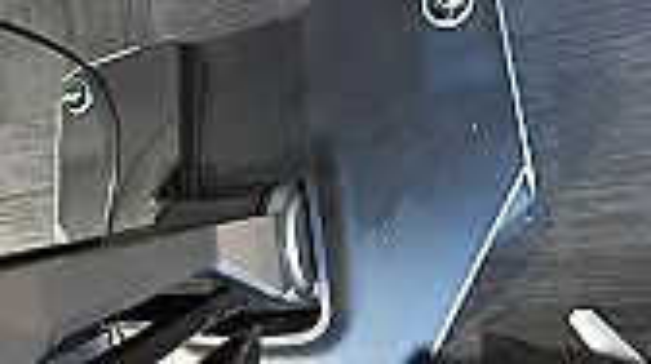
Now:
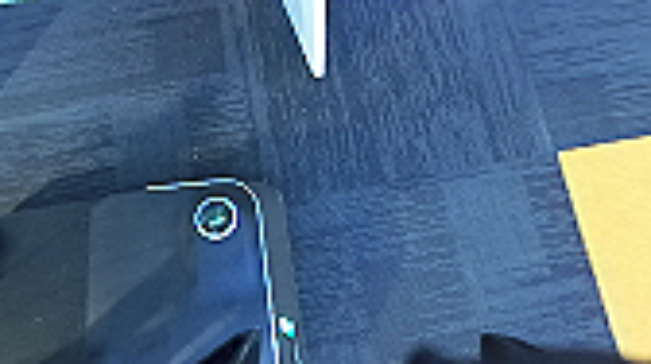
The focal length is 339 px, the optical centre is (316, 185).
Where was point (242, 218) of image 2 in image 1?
[479, 2]
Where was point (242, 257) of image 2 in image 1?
[479, 44]
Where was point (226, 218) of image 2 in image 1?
[463, 1]
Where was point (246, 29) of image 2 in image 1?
out of view
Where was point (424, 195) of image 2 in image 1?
out of view
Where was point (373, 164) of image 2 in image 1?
out of view
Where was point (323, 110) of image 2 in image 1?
out of view
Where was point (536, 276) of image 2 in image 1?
out of view
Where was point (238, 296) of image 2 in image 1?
[476, 85]
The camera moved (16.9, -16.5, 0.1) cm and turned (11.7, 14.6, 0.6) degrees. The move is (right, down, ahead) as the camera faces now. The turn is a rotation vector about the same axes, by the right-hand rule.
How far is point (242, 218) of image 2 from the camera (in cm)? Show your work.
In image 1: (479, 2)
Lens distortion: small
With the camera's turn undone = (479, 2) rotated by (-11.7, -14.6, -0.6) degrees = (373, 93)
Parallax in x = 373 - 242 = 131 px
Pixels from centre = 373 - 316 = 57 px
Depth = (focal length * move right - pixels from centre * move ahead) / parallax = (339 * 16.9 - 57 * 0.1) / 131 = (5729.1 - 5.7) / 131 = 5723.4 / 131 = 43.7 cm
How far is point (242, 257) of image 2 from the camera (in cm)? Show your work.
In image 1: (479, 44)
Lens distortion: small
With the camera's turn undone = (479, 44) rotated by (-11.7, -14.6, -0.6) degrees = (375, 127)
Parallax in x = 375 - 242 = 133 px
Pixels from centre = 375 - 316 = 59 px
Depth = (focal length * move right - pixels from centre * move ahead) / parallax = (339 * 16.9 - 59 * 0.1) / 133 = (5729.1 - 5.9) / 133 = 5723.2 / 133 = 43.0 cm
